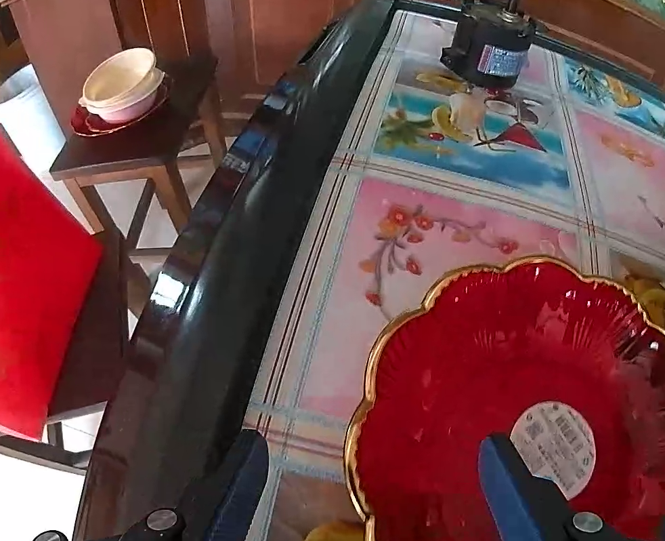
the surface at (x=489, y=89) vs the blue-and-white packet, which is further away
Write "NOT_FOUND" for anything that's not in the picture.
NOT_FOUND
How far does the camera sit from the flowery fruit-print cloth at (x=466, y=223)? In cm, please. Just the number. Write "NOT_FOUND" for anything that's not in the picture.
20.4
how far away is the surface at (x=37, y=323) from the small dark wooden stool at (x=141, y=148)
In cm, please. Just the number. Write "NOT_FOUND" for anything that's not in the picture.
37.0
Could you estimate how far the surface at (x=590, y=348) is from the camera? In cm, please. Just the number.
15.5
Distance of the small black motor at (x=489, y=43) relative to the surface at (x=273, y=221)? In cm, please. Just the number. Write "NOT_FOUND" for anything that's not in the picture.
20.1
